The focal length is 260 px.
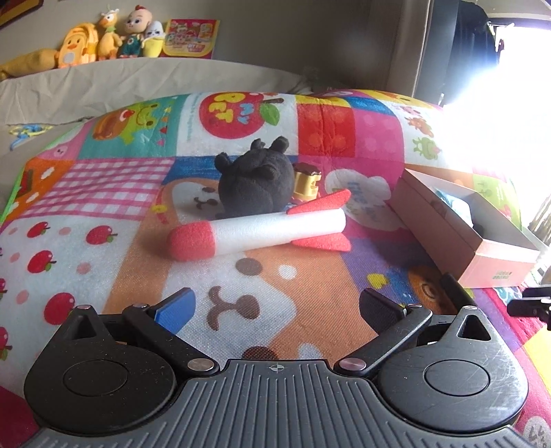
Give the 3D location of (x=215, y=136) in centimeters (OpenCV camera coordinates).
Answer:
(-9.9, -14.9, 39.9)

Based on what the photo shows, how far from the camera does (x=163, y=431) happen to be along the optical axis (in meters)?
0.036

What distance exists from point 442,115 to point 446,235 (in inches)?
17.19

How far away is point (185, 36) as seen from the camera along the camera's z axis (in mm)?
909

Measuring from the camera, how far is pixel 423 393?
0.148 feet

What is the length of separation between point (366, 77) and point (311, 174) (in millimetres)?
808

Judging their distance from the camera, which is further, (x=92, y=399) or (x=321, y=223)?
(x=321, y=223)

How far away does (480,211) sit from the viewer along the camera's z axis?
37.9 cm

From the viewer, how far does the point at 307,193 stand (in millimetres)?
332

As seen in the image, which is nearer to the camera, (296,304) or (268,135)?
(296,304)

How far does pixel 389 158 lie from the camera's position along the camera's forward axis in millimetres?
421

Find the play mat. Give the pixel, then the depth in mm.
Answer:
(458, 131), 478 mm

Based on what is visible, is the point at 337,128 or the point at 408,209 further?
the point at 337,128

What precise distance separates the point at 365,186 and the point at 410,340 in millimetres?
374

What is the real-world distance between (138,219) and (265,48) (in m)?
1.114

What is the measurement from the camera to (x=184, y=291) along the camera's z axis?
0.415 feet

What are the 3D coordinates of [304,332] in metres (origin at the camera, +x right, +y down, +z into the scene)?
(0.020, 0.073, 0.168)

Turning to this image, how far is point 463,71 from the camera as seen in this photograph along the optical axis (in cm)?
108.6
